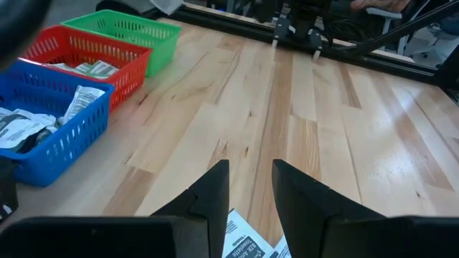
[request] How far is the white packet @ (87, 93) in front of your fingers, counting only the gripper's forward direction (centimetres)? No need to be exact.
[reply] Projected onto the approach axis, the distance from the fingertips to the white packet @ (87, 93) comes to 15 cm.
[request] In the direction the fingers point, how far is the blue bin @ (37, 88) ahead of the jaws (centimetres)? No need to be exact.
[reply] The forward distance from the fingertips along the gripper's axis to the blue bin @ (37, 88) is 17 cm.
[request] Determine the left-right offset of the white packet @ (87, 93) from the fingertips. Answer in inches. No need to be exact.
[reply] Centering the tool tip on the white packet @ (87, 93) calls for a sideways translation of 6 in left.
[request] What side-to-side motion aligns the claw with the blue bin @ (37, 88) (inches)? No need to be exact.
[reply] Lining my fingers up with the blue bin @ (37, 88) takes a sideways move of 9 in left.
